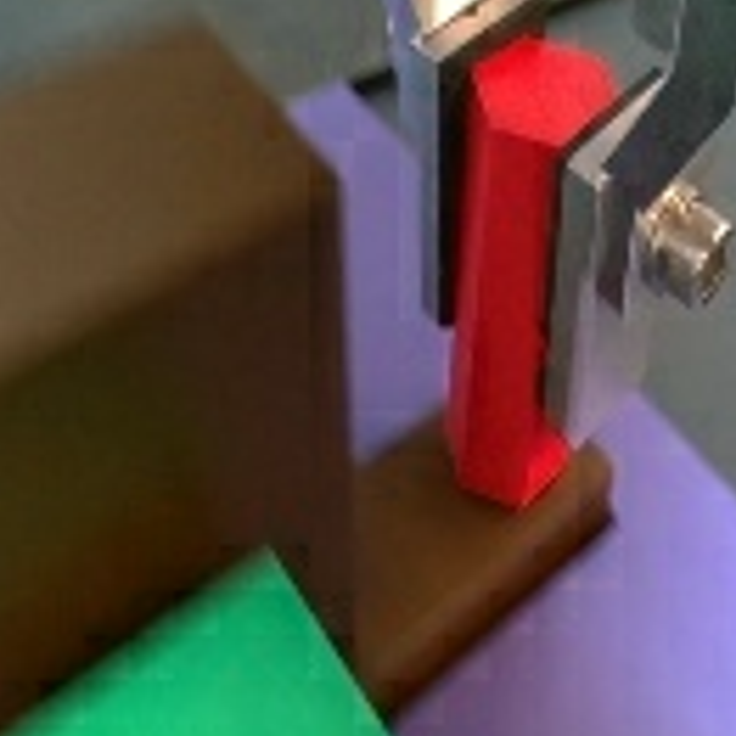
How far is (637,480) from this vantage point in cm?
17.4

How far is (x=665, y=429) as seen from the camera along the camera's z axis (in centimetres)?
18.2

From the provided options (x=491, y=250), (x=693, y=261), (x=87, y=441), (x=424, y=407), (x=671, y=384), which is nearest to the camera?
(x=87, y=441)

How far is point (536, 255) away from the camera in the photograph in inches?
5.42

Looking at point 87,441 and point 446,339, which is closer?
point 87,441

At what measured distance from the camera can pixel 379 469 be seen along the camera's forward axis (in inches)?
6.44

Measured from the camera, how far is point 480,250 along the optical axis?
143mm

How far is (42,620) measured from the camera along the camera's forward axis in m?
0.09

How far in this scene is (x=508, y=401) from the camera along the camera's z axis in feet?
0.50

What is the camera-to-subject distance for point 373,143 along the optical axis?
24.1cm

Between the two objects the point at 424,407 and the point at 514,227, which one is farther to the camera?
the point at 424,407

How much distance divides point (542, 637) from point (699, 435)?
0.13 m

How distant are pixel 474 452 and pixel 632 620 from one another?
0.123 feet

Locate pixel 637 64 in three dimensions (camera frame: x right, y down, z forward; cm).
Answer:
(11.6, -9.7, 37.8)

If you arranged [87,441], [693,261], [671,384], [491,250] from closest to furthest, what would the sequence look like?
[87,441], [693,261], [491,250], [671,384]

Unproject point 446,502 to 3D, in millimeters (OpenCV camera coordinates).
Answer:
(14, 18, 158)

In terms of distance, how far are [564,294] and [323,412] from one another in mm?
51

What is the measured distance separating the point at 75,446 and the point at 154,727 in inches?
0.84

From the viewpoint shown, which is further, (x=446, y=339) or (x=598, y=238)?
(x=446, y=339)

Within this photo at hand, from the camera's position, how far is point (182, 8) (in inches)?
12.80

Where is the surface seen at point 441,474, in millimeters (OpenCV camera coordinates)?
(14, 15, 162)

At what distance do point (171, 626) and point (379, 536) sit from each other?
2.35 inches
